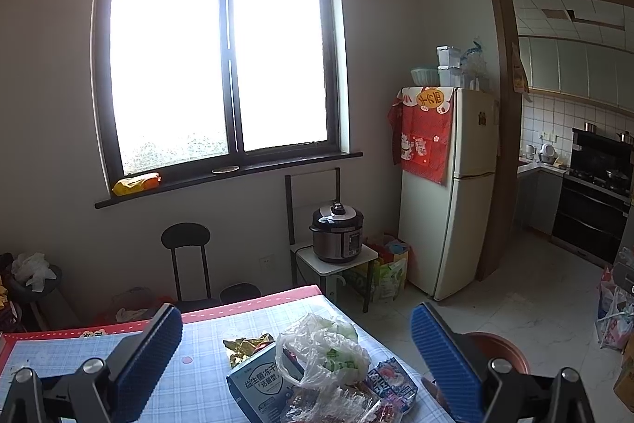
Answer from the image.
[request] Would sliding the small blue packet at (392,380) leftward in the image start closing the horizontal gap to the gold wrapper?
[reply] yes
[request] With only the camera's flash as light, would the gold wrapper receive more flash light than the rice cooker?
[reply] yes
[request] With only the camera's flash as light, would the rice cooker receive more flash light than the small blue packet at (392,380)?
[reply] no
